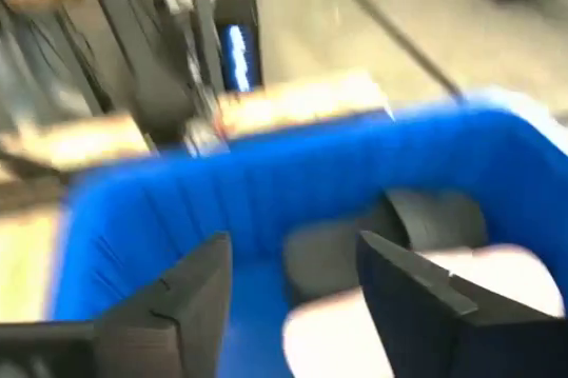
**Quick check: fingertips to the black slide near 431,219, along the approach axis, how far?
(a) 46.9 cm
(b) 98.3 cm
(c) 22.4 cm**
(c) 22.4 cm

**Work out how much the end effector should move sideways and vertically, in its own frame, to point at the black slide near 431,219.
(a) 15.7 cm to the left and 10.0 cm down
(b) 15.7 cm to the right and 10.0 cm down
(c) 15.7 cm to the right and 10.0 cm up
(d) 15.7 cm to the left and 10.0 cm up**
(b) 15.7 cm to the right and 10.0 cm down

